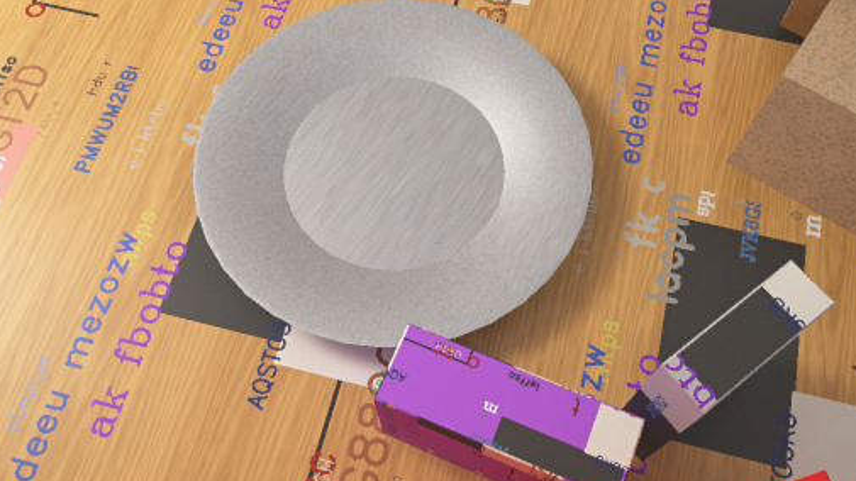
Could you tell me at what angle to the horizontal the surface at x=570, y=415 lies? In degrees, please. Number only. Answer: 0
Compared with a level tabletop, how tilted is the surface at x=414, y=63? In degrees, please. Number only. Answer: 21
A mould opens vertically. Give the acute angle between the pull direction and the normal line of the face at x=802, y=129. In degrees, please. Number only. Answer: 90
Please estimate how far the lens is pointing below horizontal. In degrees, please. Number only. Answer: 66
